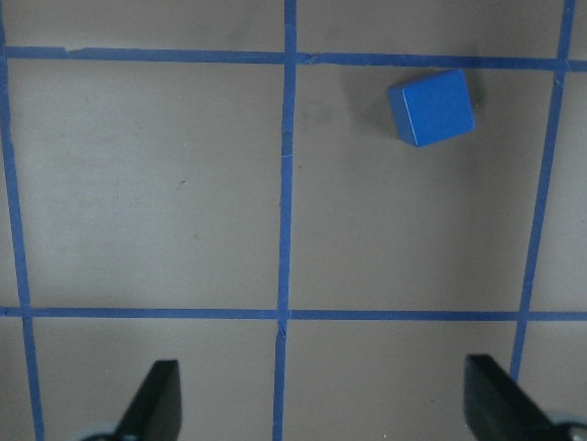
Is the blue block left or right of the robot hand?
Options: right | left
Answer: right
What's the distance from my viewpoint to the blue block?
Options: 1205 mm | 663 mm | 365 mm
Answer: 365 mm
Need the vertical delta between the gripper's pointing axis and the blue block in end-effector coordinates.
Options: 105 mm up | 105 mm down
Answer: 105 mm up
